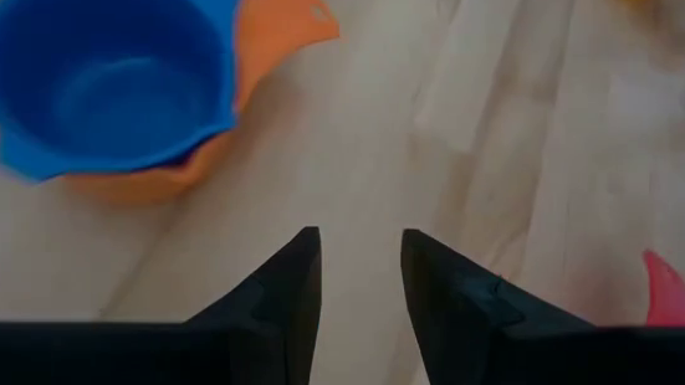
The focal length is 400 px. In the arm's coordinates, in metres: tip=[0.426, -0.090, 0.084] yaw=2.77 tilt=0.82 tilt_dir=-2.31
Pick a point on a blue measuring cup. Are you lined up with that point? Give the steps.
Blue measuring cup: at (103, 55)
Going straight down, the gripper lands at: (285, 293)
Error right in the image ≈ -0.091 m
Error up in the image ≈ 0.089 m
Image right, in the arm's axes = (cos(yaw), sin(yaw)) = (cos(2.77), sin(2.77)) = (-0.932, 0.363)
Image up, in the arm's axes = (-sin(yaw), cos(yaw)) = (-0.363, -0.932)
Move = error right × image right + error up × image up = -0.091 × (-0.932, 0.363) + 0.089 × (-0.363, -0.932) = (0.053, -0.116) m
New position = tip + move = (0.426, -0.090) + (0.053, -0.116) = (0.479, -0.206) m
Length of the move = √(0.053² + (-0.116)²) = 0.128 m
Lined up (within 0.02 m)? 0.128 ≥ 0.02, so no
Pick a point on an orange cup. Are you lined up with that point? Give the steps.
Orange cup: at (286, 21)
Going straight down, the gripper lands at: (285, 293)
Error right in the image ≈ -0.019 m
Error up in the image ≈ 0.104 m
Image right, in the arm's axes = (cos(yaw), sin(yaw)) = (cos(2.77), sin(2.77)) = (-0.932, 0.363)
Image up, in the arm's axes = (-sin(yaw), cos(yaw)) = (-0.363, -0.932)
Move = error right × image right + error up × image up = -0.019 × (-0.932, 0.363) + 0.104 × (-0.363, -0.932) = (-0.020, -0.104) m
New position = tip + move = (0.426, -0.090) + (-0.020, -0.104) = (0.406, -0.194) m
Length of the move = √((-0.020)² + (-0.104)²) = 0.106 m
Lined up (within 0.02 m)? 0.106 ≥ 0.02, so no
